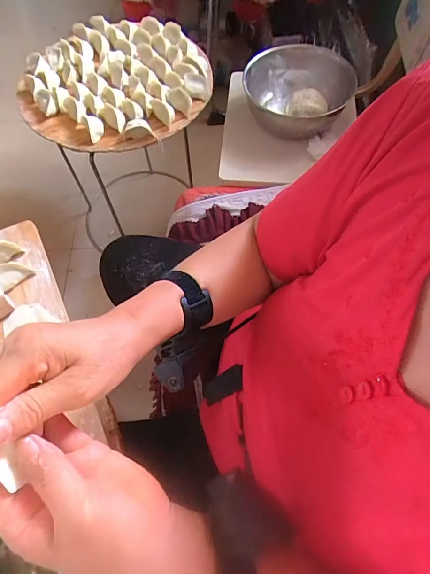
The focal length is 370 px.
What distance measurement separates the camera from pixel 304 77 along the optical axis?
2.598 feet

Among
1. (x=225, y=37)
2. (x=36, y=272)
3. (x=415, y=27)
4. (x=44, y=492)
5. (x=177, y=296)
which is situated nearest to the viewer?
(x=44, y=492)

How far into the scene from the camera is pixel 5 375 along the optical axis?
8.27 inches

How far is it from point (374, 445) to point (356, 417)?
2.1 cm

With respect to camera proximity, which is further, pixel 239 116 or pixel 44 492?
pixel 239 116

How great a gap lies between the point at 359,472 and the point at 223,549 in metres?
0.107

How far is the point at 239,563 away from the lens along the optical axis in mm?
249

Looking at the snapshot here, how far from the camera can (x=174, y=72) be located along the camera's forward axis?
0.777 metres

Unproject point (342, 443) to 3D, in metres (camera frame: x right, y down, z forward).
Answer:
(0.089, 0.109, 0.256)

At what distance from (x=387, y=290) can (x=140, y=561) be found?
219 millimetres

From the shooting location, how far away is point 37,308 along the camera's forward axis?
0.500m

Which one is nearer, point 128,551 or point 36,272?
point 128,551

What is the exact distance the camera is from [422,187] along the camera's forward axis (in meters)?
0.217

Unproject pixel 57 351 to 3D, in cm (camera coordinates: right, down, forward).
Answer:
(-9.7, 4.0, 22.5)

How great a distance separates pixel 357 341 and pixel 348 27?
1417 millimetres

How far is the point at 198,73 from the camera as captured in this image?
78.9 cm

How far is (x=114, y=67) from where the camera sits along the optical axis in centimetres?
80.2

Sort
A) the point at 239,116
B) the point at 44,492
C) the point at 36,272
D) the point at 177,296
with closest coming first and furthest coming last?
the point at 44,492, the point at 177,296, the point at 36,272, the point at 239,116

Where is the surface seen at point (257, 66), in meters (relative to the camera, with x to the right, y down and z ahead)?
(0.093, -0.480, 0.799)

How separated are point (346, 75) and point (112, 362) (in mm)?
800

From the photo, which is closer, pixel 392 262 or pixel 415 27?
pixel 392 262

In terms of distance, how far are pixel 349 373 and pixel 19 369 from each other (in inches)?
8.43

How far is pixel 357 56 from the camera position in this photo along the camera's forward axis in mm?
1207
